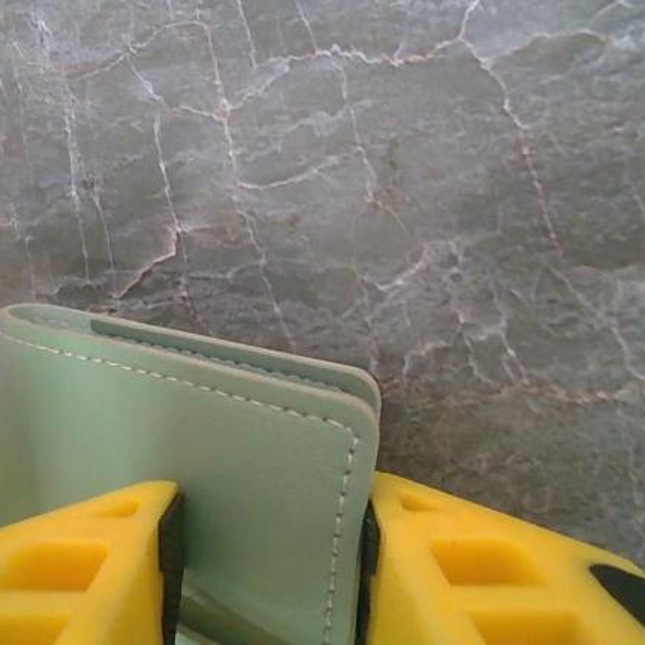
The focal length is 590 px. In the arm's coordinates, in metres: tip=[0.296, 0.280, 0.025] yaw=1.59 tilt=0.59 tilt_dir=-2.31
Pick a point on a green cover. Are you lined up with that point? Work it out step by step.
Green cover: pixel (112, 404)
Spot straight below the gripper: (268, 501)
Offset right in the picture ≈ -0.025 m
Offset up in the picture ≈ 0.014 m
Picture right, in the arm's axes = (cos(yaw), sin(yaw)) = (cos(1.59), sin(1.59)) = (-0.019, 1.000)
Picture up, in the arm's axes = (-sin(yaw), cos(yaw)) = (-1.000, -0.019)
Move = offset right × picture right + offset up × picture up = -0.025 × (-0.019, 1.000) + 0.014 × (-1.000, -0.019) = (-0.014, -0.025) m
Target = tip + move = (0.296, 0.280) + (-0.014, -0.025) = (0.282, 0.255) m
Distance to move = √((-0.014)² + (-0.025)²) = 0.029 m
Lined up (within 0.02 m)? 0.029 ≥ 0.02, so no
